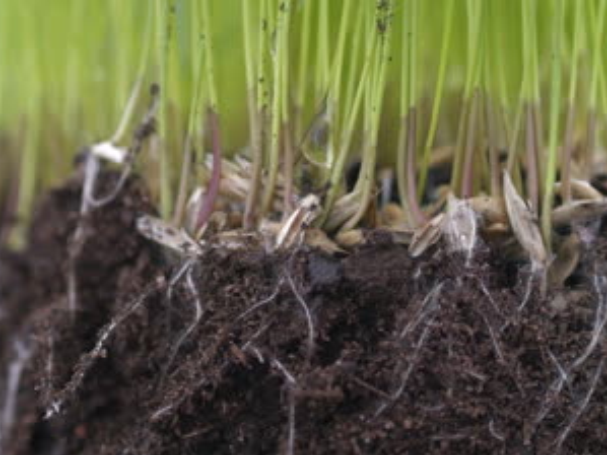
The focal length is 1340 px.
What's the depth to the white root at pixel (80, 228)? Measure in centimetres. Answer in JSON.
Answer: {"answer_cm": 13.6}
